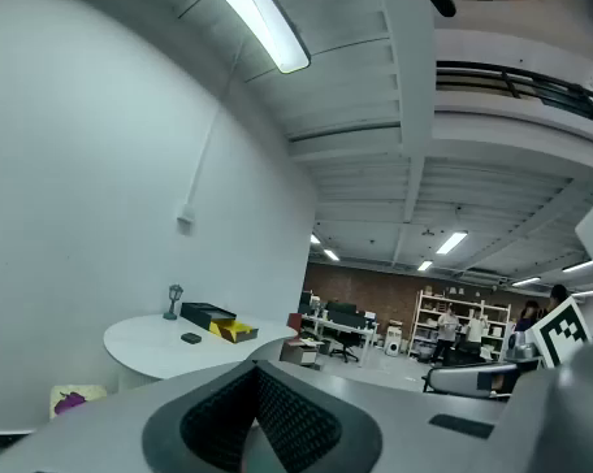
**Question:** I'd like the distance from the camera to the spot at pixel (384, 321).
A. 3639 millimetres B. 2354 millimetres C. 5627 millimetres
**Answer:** C

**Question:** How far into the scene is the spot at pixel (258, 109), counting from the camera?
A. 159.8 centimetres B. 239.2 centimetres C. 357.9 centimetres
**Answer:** A

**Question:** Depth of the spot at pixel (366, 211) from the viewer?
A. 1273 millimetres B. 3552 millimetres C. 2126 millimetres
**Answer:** B

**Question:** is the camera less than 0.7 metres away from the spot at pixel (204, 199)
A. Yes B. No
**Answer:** B

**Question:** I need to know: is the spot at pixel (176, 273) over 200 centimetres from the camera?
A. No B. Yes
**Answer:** A

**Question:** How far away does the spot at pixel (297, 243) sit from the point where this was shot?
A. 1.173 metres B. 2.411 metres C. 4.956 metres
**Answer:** B

